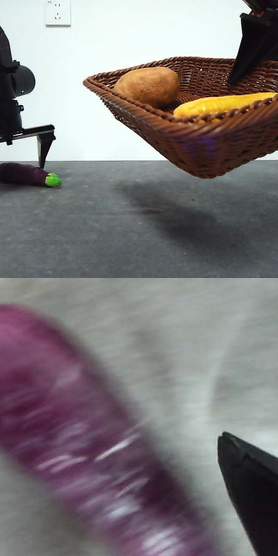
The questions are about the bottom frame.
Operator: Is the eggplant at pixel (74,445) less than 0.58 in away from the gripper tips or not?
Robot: no
